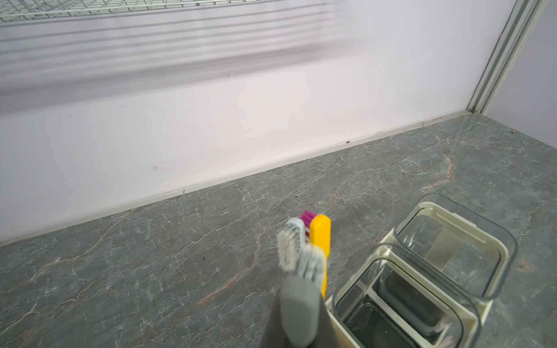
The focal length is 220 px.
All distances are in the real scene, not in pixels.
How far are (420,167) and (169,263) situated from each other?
1.459ft

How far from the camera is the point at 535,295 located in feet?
0.752

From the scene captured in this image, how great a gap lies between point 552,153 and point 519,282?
13.24 inches

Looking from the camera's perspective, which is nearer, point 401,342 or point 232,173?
point 401,342

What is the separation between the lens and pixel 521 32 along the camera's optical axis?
447mm

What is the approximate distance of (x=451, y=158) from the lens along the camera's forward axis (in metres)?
0.409

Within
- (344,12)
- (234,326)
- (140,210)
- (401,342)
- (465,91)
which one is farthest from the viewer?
(465,91)

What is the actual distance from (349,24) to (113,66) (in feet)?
1.194

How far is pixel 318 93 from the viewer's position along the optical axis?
42.0 centimetres

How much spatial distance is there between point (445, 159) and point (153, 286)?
20.73 inches

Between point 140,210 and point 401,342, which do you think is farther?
point 140,210

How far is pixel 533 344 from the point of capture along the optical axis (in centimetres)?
19.9

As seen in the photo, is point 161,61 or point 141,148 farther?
point 141,148

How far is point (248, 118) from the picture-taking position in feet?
1.328

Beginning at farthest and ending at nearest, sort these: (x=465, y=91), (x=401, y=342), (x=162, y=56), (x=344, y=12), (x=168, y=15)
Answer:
(x=465, y=91) → (x=344, y=12) → (x=162, y=56) → (x=168, y=15) → (x=401, y=342)

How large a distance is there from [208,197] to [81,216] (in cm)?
21.6

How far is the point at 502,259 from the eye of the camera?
6.44 inches

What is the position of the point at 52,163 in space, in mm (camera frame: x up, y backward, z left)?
(14, -351, 336)

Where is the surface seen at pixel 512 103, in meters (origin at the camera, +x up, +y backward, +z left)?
(0.160, -0.489, -0.563)

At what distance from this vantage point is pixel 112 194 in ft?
1.324

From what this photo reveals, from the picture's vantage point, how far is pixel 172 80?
340 millimetres

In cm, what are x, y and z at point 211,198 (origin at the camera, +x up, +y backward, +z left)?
(-3.9, -39.0, 11.5)
